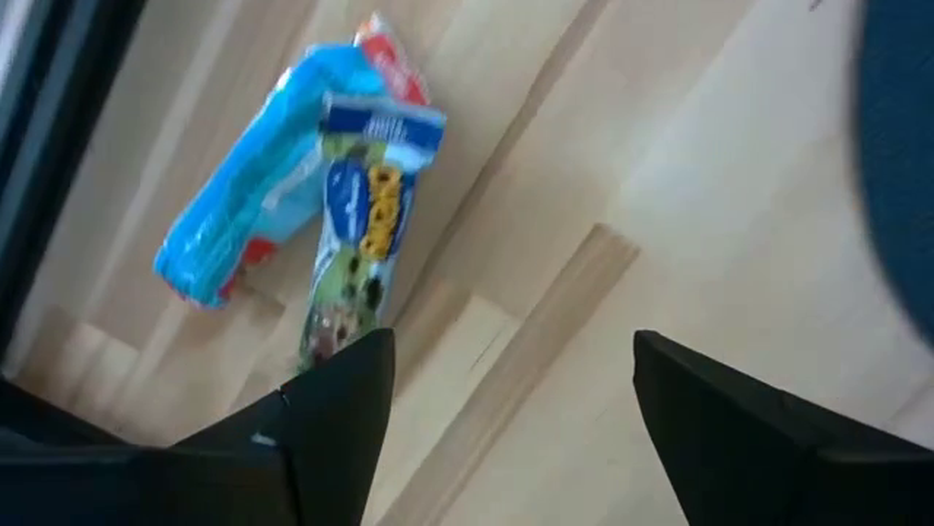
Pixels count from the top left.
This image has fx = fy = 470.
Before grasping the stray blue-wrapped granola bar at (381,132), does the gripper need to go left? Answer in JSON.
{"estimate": true}
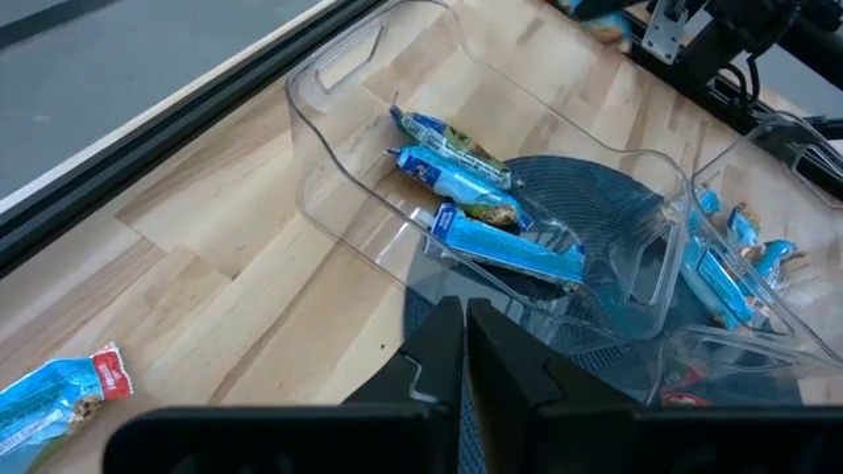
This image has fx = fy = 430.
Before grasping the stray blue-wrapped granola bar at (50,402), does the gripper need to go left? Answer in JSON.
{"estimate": true}
